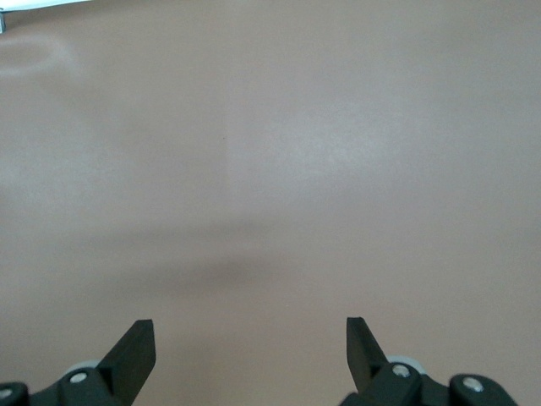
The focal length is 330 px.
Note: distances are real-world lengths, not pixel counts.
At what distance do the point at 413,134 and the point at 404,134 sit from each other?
18 millimetres

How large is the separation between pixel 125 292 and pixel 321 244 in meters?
0.41

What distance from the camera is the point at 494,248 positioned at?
644mm

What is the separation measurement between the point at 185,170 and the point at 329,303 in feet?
1.28

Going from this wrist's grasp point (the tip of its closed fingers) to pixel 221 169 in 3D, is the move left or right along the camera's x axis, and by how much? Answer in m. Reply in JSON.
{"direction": "left", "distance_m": 0.090}

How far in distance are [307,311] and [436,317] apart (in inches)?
10.36

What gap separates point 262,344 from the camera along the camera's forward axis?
2.199ft

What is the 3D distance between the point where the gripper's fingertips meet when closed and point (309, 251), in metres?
0.50

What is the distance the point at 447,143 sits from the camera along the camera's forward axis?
2.057 ft

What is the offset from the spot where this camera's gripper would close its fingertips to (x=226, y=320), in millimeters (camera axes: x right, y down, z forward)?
(-83, 179, 504)

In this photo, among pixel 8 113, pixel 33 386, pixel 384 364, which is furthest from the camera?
pixel 33 386

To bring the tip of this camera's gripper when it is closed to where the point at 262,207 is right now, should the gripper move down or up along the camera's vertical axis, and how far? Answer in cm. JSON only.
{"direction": "up", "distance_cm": 5.3}

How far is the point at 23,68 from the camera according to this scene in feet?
2.05

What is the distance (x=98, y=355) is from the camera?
67.5 centimetres

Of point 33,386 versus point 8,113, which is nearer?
point 8,113

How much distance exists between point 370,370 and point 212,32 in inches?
25.55

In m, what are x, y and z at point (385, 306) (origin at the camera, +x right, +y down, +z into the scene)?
(0.229, 0.207, 0.659)

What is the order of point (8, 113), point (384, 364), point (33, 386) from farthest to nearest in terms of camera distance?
point (33, 386)
point (8, 113)
point (384, 364)

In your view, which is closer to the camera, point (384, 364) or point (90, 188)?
point (384, 364)

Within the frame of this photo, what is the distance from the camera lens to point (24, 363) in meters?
0.68

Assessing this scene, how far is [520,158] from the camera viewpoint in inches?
24.63

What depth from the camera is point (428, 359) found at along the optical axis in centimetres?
66.7

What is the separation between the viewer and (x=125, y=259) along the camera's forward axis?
65.8cm

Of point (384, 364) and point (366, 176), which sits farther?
point (366, 176)

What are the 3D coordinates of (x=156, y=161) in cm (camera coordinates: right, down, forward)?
(-22.7, -8.5, 64.0)

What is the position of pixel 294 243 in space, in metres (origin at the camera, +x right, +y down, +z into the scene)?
(0.043, 0.077, 0.650)

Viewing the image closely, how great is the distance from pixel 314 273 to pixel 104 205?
1.443 feet
